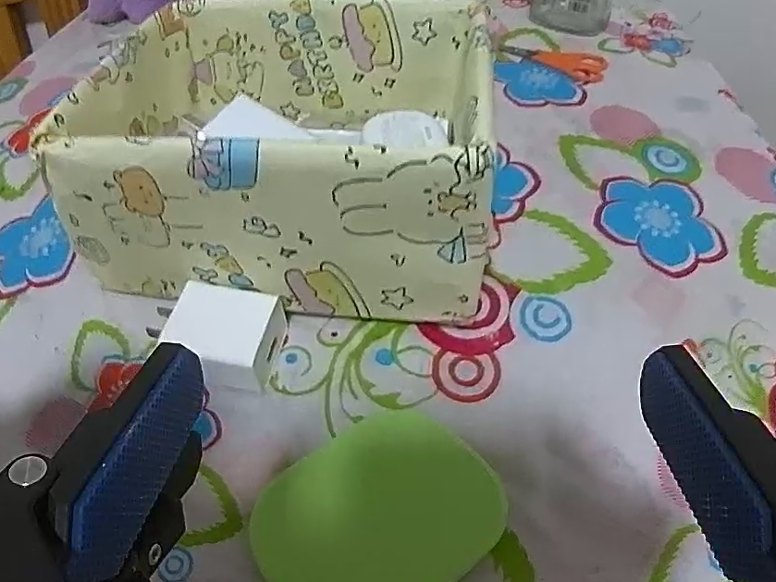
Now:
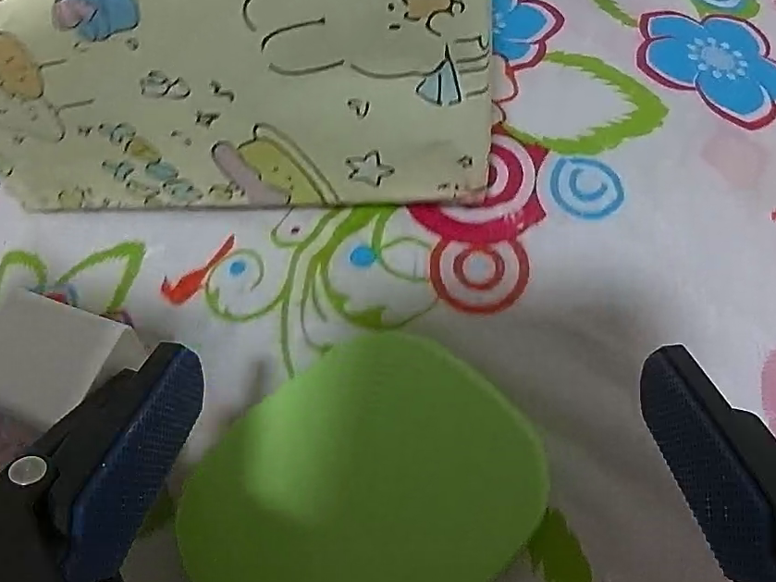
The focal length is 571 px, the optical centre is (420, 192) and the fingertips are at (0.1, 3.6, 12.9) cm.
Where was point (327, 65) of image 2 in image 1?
[382, 231]
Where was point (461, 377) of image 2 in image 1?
[451, 443]
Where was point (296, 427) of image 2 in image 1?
[335, 470]
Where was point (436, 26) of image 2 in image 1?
[456, 216]
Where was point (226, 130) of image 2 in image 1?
[299, 262]
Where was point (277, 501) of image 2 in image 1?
[322, 518]
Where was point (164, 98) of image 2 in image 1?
[259, 235]
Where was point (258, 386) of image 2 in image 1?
[308, 441]
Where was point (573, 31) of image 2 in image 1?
[547, 192]
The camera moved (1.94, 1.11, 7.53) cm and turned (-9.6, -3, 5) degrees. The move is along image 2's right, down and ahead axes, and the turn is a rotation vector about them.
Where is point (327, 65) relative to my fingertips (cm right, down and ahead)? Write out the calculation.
Match in image 1: (382, 231)
Lens distortion: small
Without the rotation = (382, 231) rotated by (9.6, 3, -5) degrees = (411, 137)
Shift in x = 411 - 327 = 84 px
Pixels from centre = 411 - 420 = -9 px
Depth = (focal length * move right - pixels from centre * move ahead) / shift = (571 * 1.94 - (-9) * 7.53) / 84 = (1107.74 - (-67.77)) / 84 = 1175.51 / 84 = 14.0 cm
Right of the camera = (x - centre x) * depth / focal length = (327 - 420) * 14.0 / 571 = -2.3 cm
Down from the camera = (y - centre y) * depth / focal length = (65 - 192) * 14.0 / 571 = -3.1 cm
From the fingertips = (right, down, depth) - fingertips = (-2.3, -3.1, 14.0) - (0.1, 3.6, 12.9) = (-2.4, -6.7, 1.1) cm
Between the fingers? no
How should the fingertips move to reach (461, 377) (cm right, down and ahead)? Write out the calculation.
Match in image 1: (451, 443)
Lens distortion: too large to triangulate
Depth ≈ 13.9 cm
Right of the camera ≈ 1.0 cm
Down from the camera ≈ 4.7 cm
From the fingertips = (right, down, depth) - fingertips = (1.0, 4.7, 13.9) - (0.1, 3.6, 12.9) = (0.9, 1.1, 1.0) cm
Between the fingers? maybe
